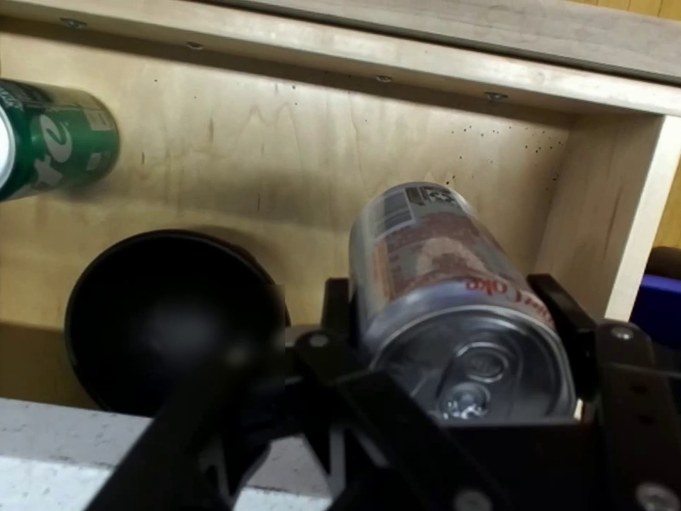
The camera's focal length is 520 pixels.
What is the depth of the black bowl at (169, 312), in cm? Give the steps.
Physical span: about 11.5 cm
Edges: (72, 367), (252, 257)
Span in pixels = sqrt((252 - 72)^2 + (367 - 257)^2) = 211 px
Distance = focal length * physical span / span in pixels = 520 * 11.5 / 211 = 28.3 cm
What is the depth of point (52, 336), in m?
0.34
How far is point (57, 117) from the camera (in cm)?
24.4
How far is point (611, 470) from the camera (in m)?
0.08
